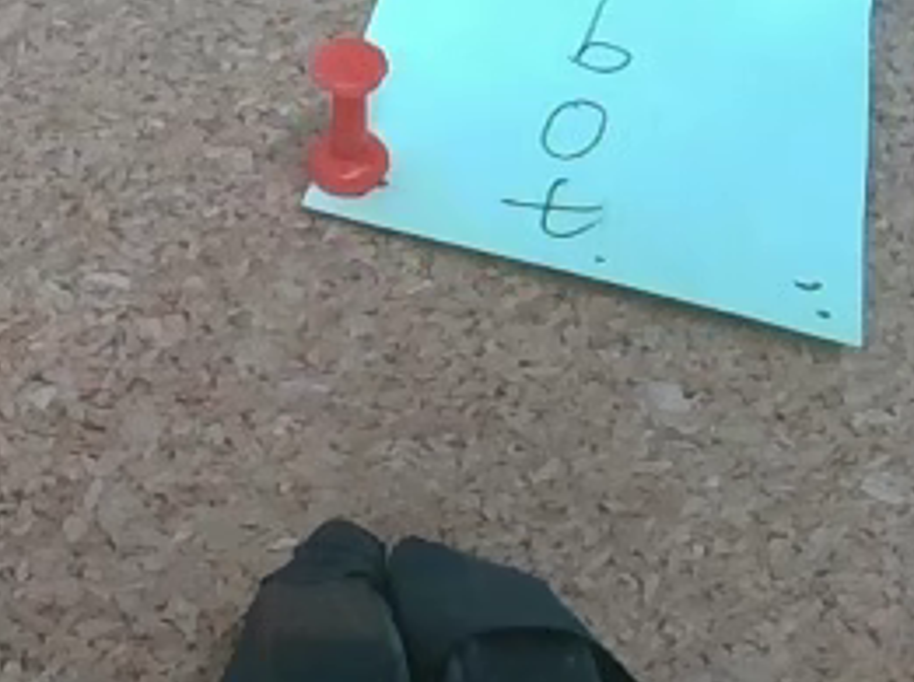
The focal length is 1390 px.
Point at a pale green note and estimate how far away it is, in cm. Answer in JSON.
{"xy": [621, 26], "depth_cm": 14.4}
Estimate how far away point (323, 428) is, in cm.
11.5
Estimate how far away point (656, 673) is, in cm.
10.6
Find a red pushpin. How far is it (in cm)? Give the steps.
Position in the image: (348, 159)
Opposite edges: (348, 36), (348, 194)
Size in pixels = 194 − 36 = 158 px
Physical size ≈ 1.4 cm
Depth = focal length × physical size ÷ size in pixels = 1390 × 1.4 ÷ 158 = 12.3 cm
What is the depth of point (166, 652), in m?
0.103
